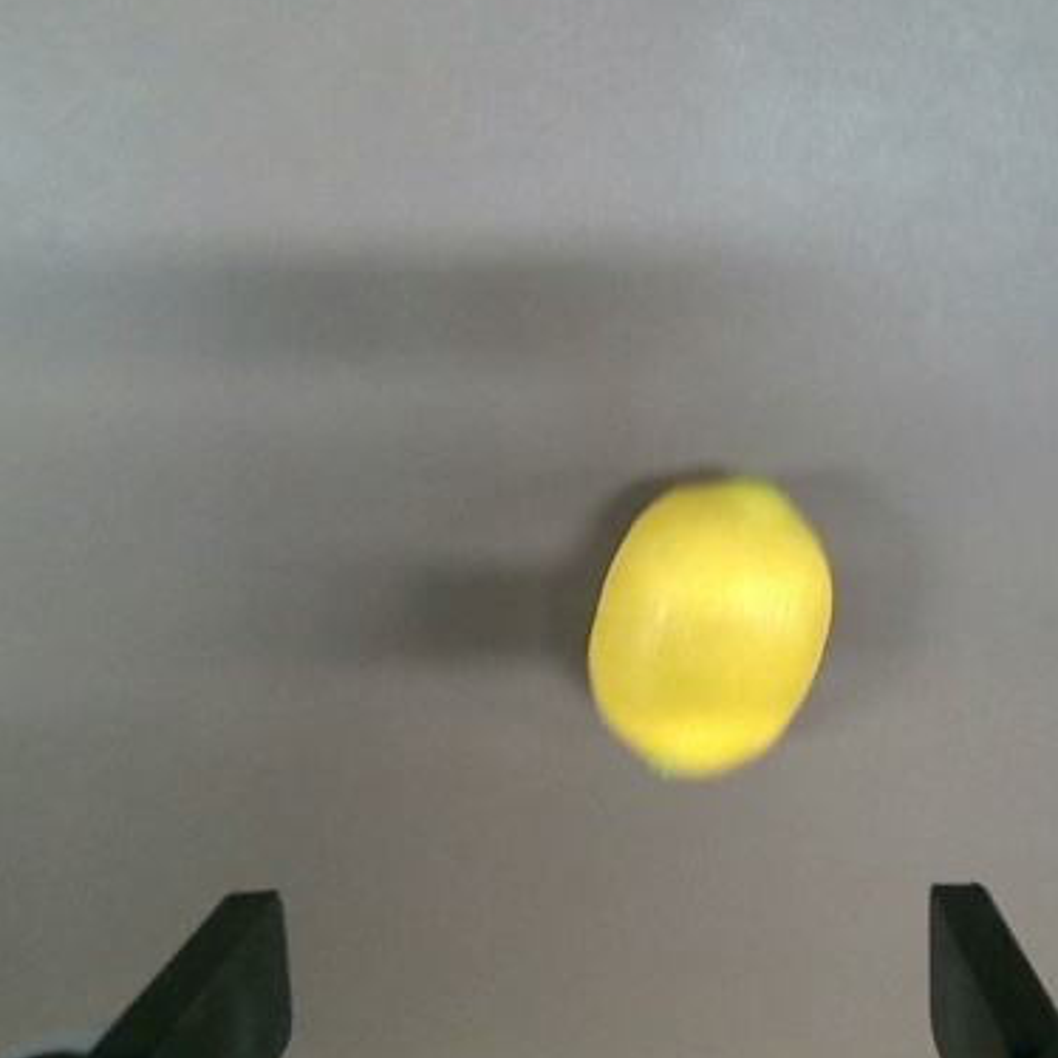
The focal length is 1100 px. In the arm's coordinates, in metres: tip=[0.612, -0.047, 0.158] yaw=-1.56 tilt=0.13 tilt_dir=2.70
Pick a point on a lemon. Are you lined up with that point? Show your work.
Lemon: at (717, 595)
Spot straight below the gripper: (660, 635)
Error right in the image ≈ 0.014 m
Error up in the image ≈ 0.011 m
Image right, in the arm's axes = (cos(yaw), sin(yaw)) = (cos(-1.56), sin(-1.56)) = (0.011, -1.000)
Image up, in the arm's axes = (-sin(yaw), cos(yaw)) = (1.000, 0.011)
Move = error right × image right + error up × image up = 0.014 × (0.011, -1.000) + 0.011 × (1.000, 0.011) = (0.011, -0.014) m
Goal = tip + move = (0.612, -0.047) + (0.011, -0.014) = (0.623, -0.061) m
Distance to move = √(0.011² + (-0.014)²) = 0.018 m
Lined up (within 0.02 m)? 0.018 < 0.02, so yes
